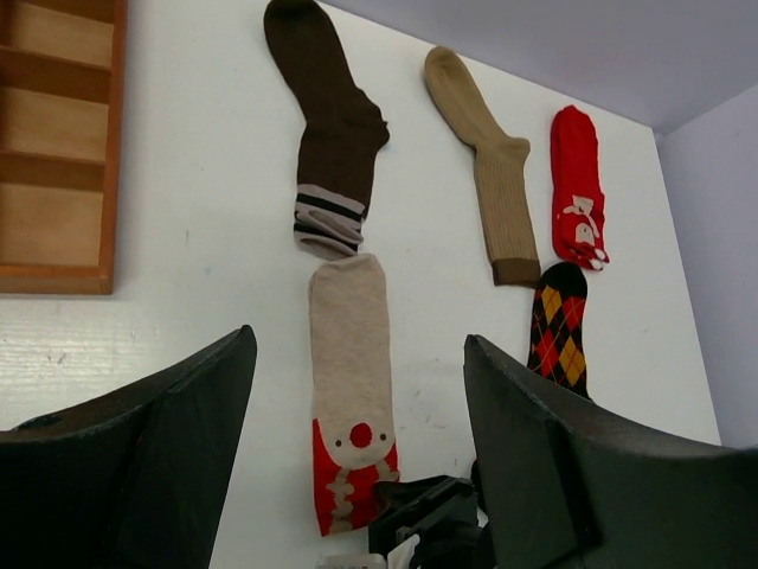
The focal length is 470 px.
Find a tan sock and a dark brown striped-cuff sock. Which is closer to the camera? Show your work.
Tan sock: pixel (501, 153), depth ≈ 59.3 cm
Dark brown striped-cuff sock: pixel (346, 133), depth ≈ 49.3 cm
Comparison: 49.3 < 59.3
Answer: dark brown striped-cuff sock
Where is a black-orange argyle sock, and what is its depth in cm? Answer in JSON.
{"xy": [557, 356], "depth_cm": 54.7}
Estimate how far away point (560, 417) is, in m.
0.08
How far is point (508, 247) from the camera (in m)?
0.56
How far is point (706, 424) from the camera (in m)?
0.65
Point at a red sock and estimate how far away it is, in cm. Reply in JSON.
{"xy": [577, 195], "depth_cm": 63.8}
